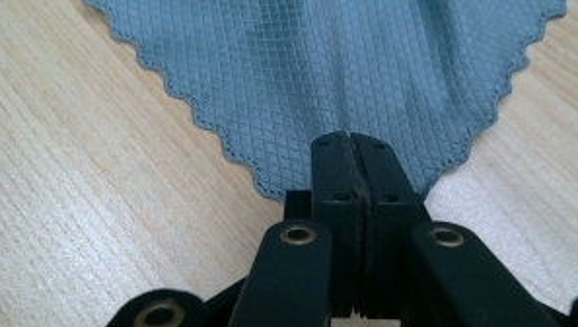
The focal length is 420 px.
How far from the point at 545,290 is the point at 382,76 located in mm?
73

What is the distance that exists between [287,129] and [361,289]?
0.04 metres

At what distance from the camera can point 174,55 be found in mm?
131

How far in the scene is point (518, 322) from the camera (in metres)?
0.05

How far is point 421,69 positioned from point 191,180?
76mm

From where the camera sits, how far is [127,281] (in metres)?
0.11

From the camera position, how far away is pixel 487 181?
116mm

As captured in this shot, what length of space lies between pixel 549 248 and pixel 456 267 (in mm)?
64

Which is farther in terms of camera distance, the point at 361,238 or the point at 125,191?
the point at 125,191

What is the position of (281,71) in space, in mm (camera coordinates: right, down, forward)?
(-2, -28, 128)

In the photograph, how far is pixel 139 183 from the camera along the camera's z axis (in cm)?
11.8

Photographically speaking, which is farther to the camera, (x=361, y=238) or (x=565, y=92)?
(x=565, y=92)

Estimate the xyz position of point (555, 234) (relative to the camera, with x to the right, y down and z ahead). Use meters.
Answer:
(0.072, 0.019, 0.110)

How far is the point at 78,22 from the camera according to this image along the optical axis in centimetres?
13.6

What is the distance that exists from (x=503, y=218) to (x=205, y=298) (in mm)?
82

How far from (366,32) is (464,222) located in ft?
0.21

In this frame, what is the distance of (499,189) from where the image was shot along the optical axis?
0.12 meters

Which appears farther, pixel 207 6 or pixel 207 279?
pixel 207 6

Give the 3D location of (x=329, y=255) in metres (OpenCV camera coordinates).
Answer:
(0.007, 0.015, 0.067)

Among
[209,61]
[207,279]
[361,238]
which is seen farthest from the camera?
[209,61]

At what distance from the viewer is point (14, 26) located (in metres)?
0.14

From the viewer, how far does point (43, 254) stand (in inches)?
4.40

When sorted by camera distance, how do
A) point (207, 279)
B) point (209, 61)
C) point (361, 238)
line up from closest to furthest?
point (361, 238) < point (207, 279) < point (209, 61)
